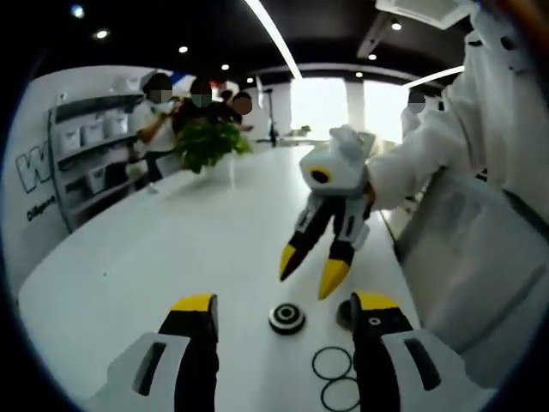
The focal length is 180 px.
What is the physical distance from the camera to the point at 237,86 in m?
4.15

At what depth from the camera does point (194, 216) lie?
19.36 inches

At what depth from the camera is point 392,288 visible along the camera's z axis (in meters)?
0.22

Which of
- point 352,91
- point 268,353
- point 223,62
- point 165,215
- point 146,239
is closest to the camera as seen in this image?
point 268,353

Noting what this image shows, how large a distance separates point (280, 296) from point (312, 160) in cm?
18.5

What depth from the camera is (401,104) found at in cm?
357.3

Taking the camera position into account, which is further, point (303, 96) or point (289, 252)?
point (303, 96)

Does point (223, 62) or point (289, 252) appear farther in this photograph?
point (223, 62)

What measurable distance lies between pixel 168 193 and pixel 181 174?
432mm

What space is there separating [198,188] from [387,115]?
5.18 metres

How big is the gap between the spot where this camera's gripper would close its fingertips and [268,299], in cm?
13.7

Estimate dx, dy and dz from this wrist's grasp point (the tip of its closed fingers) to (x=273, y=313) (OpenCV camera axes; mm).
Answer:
(-12, 63, 75)

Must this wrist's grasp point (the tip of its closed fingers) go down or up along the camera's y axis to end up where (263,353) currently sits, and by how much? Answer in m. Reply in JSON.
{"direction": "down", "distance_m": 0.102}

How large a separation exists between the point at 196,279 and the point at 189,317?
0.732 feet

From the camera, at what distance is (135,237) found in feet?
1.29

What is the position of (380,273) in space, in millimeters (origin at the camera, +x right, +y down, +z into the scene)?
(163, 103, 253)

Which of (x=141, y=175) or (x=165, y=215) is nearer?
(x=165, y=215)

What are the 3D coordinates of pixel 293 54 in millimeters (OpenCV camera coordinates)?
(314, -3661, 3115)

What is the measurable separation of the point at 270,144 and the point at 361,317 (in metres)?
2.12

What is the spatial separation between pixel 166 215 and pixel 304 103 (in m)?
4.99

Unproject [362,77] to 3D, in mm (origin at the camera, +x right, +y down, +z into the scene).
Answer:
(2248, -3638, 3645)

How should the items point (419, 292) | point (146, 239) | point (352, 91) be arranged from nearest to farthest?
point (419, 292) → point (146, 239) → point (352, 91)

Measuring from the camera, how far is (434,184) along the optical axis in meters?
0.24

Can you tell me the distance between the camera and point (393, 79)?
3334mm

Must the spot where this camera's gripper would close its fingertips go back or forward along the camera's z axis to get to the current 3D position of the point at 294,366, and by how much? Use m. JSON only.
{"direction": "forward", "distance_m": 0.025}

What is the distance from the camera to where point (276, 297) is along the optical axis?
0.774ft

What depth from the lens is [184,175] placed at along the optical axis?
1.05 metres
